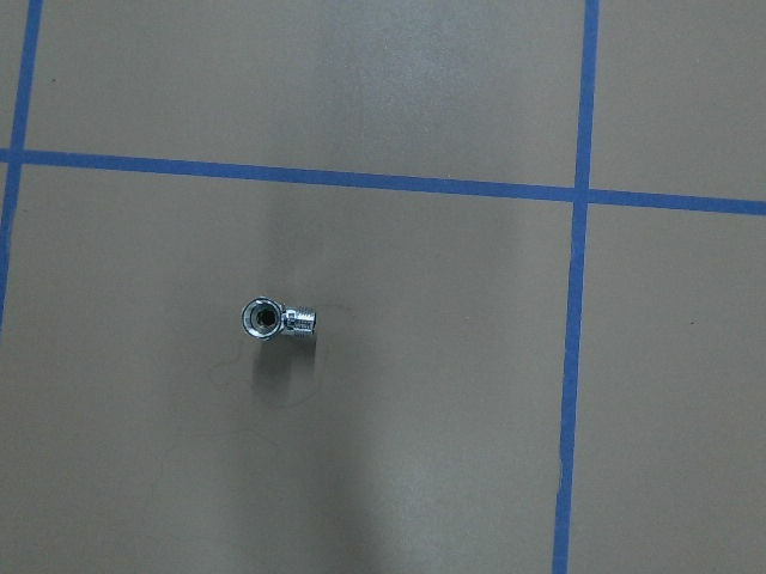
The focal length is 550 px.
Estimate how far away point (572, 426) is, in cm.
38.0
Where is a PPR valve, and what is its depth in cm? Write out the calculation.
Position in the image: (267, 317)
Opposite edges: (242, 318), (315, 318)
Size in the image = 315 − 242 = 73 px
Actual size ≈ 4.6 cm
Distance = focal length × actual size ÷ size in the image = 550 × 4.6 ÷ 73 = 34.7 cm
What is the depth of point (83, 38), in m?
0.397
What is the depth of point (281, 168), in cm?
39.1
